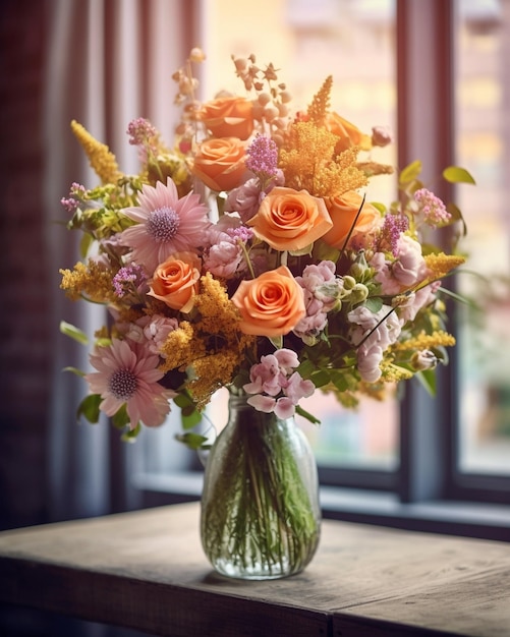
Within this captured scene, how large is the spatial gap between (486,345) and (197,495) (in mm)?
773

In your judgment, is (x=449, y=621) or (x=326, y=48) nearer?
(x=449, y=621)

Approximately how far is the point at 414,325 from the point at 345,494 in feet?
3.25

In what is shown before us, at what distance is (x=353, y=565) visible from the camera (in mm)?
1503

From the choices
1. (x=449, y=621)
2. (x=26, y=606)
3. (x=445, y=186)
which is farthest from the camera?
(x=445, y=186)

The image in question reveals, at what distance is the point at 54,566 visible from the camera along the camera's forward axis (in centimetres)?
152

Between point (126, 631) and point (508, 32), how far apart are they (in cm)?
164

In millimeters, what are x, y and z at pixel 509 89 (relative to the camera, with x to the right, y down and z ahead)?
(586, -528, 2268)

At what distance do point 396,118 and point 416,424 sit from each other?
68 centimetres

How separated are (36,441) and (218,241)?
1390 mm

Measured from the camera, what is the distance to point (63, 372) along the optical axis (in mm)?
2379

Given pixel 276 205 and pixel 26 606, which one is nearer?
pixel 276 205

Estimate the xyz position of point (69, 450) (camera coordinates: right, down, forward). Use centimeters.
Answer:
(-45, 32, 239)

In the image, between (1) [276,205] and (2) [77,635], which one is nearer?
(1) [276,205]

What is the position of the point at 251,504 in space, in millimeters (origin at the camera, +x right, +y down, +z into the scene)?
(-4, 258, 1368)

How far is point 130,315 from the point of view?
133 cm

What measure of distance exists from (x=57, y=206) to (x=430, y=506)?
1.14m

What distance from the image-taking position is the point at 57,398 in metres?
2.39

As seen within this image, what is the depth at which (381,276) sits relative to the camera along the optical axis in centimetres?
127

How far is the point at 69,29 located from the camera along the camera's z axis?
2.41 m

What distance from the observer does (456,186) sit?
221cm

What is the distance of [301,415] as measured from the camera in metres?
1.39

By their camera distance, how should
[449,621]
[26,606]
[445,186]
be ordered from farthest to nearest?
1. [445,186]
2. [26,606]
3. [449,621]
